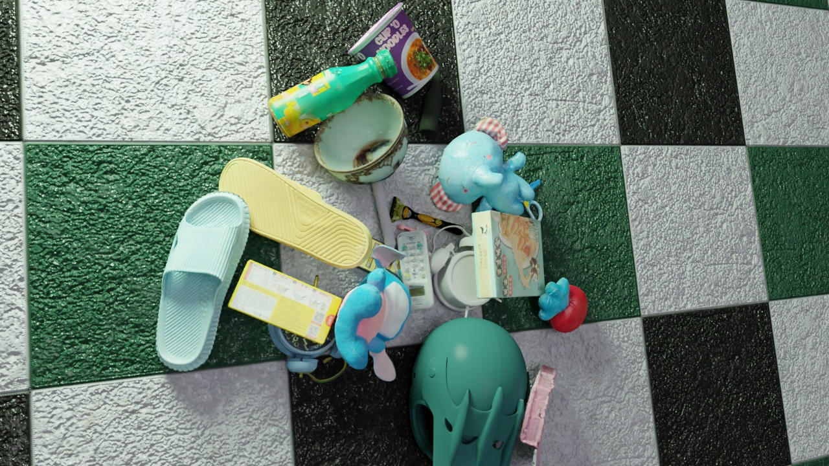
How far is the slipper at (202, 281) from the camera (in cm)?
87.0
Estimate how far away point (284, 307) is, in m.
0.876
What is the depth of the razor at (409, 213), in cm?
105.1
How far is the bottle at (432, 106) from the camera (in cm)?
107.4
